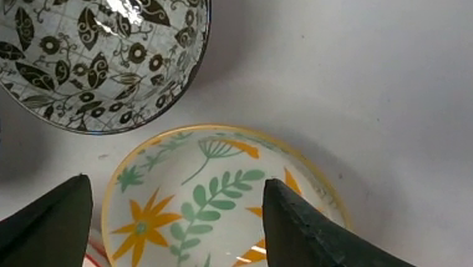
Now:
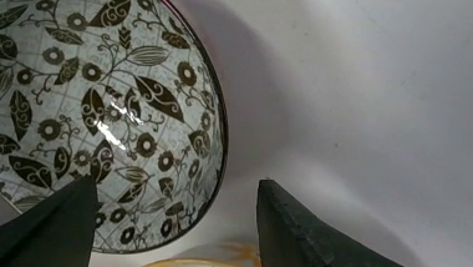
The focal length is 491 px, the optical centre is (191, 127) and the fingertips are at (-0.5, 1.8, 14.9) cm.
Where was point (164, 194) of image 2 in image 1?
[156, 85]
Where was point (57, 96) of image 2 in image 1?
[56, 16]
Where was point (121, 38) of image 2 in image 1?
out of view
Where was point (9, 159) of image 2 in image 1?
[16, 64]
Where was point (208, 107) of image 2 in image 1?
[191, 4]
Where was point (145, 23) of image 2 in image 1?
out of view
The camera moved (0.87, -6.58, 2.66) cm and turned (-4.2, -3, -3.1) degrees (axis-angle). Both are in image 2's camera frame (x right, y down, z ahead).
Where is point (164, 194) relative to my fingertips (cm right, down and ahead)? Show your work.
Same point in image 1: (156, 85)
Lens distortion: small
Corrected for the turn = (156, 85) rotated by (4.2, 3, 3.1) degrees = (185, 47)
Shift in y = 47 - 194 = -147 px
Pixels from centre = 47 - 127 = -80 px
Depth = (focal length × move down - pixels from centre × move ahead) / shift = (491 × (-6.58) - (-80) × 2.66) / (-147) = (-3230.78 - (-212.8)) / (-147) = -3017.98 / (-147) = 20.5 cm
Right of the camera = (x - centre x) × depth / focal length = (164 - 191) × 20.5 / 491 = -1.1 cm
Down from the camera = (y - centre y) × depth / focal length = (194 - 127) × 20.5 / 491 = 2.8 cm
From the fingertips = (right, down, depth) - fingertips = (-1.1, 2.8, 20.5) - (-0.5, 1.8, 14.9) = (-0.6, 1.0, 5.6) cm
Between the fingers? no
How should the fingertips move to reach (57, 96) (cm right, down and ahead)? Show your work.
Same point in image 1: (56, 16)
Lens distortion: small
Corrected for the turn = (56, 16) rotated by (4.2, 3, 3.1) degrees = (88, -27)
Shift in y = -27 - 96 = -123 px
Pixels from centre = -27 - 127 = -154 px
Depth = (focal length × move down - pixels from centre × move ahead) / shift = (491 × (-6.58) - (-154) × 2.66) / (-123) = (-3230.78 - (-409.64)) / (-123) = -2821.14 / (-123) = 22.9 cm
Right of the camera = (x - centre x) × depth / focal length = (57 - 191) × 22.9 / 491 = -6.2 cm
Down from the camera = (y - centre y) × depth / focal length = (96 - 127) × 22.9 / 491 = -1.4 cm
From the fingertips = (right, down, depth) - fingertips = (-6.2, -1.4, 22.9) - (-0.5, 1.8, 14.9) = (-5.7, -3.2, 8.0) cm
Between the fingers? no
